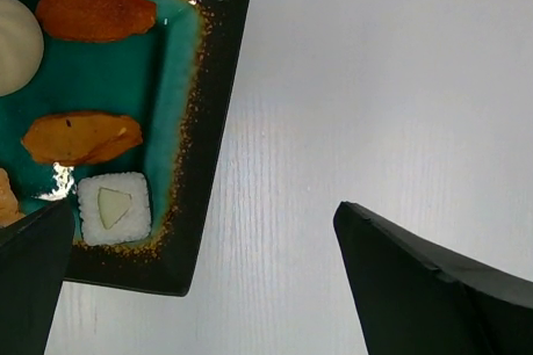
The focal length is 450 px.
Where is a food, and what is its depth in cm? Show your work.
Location: (78, 12)
Opposite edges: (36, 13), (156, 13)
Size in pixels = 156 - 36 = 120 px
Actual size ~ 6.8 cm
Distance from the camera = focal length * actual size / size in pixels = 450 * 6.8 / 120 = 25.5 cm
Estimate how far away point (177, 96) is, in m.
0.28
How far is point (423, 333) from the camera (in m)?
0.09
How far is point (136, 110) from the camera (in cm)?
27.9
